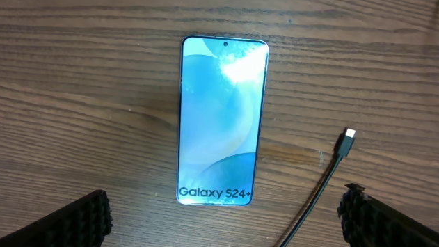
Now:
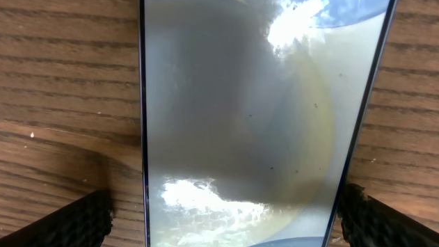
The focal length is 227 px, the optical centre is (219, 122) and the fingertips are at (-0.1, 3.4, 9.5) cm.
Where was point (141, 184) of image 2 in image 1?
[175, 131]
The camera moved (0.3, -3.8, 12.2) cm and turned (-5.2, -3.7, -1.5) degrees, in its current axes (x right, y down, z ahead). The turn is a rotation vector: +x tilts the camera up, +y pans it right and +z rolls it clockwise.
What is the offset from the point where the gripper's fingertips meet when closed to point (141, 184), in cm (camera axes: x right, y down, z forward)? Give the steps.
Same point in image 1: (175, 131)
Lens distortion: small
With the camera's turn undone = (175, 131) rotated by (5.2, 3.7, 1.5) degrees = (190, 109)
Disparity in y = 109 − 184 = -75 px
Pixels from centre = 109 − 122 = -13 px
Depth = (focal length × move down − pixels from centre × move ahead) / disparity = (227 × (-3.8) − (-13) × 12.2) / (-75) = (-862.6 − (-158.6)) / (-75) = -704 / (-75) = 9.4 cm
Right of the camera = (x − centre x) × depth / focal length = (141 − 219) × 9.4 / 227 = -3.2 cm
Down from the camera = (y − centre y) × depth / focal length = (184 − 122) × 9.4 / 227 = 2.6 cm
From the fingertips = (right, down, depth) − fingertips = (-3.2, 2.6, 9.4) − (-0.1, 3.4, 9.5) = (-3.1, -0.8, -0.1) cm
Is that point where the fingertips would close? maybe
